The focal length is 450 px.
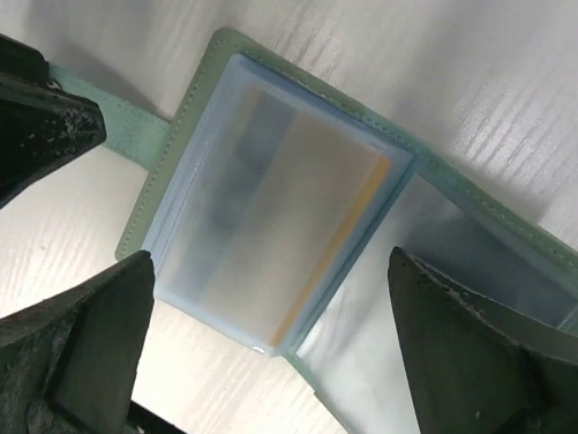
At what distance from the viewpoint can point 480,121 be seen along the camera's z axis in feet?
0.49

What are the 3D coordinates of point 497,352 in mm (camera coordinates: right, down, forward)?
(36, 23, 79)

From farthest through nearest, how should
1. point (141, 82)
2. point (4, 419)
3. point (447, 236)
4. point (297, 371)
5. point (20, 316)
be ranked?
point (297, 371) > point (141, 82) > point (447, 236) > point (20, 316) > point (4, 419)

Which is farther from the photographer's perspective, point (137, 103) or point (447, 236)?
point (137, 103)

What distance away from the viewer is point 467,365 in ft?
0.30

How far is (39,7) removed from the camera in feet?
0.53

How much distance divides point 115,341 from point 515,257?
4.36 inches

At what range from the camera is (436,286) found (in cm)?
11.1

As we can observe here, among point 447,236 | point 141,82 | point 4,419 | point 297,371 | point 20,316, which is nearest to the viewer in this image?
point 4,419

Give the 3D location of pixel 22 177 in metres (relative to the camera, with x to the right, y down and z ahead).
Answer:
(-0.077, -0.012, 0.129)

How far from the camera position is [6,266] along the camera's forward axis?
0.679 ft

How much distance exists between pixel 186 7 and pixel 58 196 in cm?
9.6

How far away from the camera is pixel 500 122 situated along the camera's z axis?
148mm

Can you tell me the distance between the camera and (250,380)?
20.3cm

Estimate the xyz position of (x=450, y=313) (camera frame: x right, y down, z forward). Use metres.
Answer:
(0.035, 0.021, 0.099)

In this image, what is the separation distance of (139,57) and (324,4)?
0.229 feet

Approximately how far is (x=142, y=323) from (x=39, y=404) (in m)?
0.06

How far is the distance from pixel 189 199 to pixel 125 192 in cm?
3.4

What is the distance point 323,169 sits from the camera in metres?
0.15

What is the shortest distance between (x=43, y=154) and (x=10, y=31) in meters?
0.07

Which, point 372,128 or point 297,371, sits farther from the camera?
point 297,371

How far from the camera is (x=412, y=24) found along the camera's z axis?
0.14 meters

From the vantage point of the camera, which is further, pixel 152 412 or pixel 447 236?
pixel 152 412
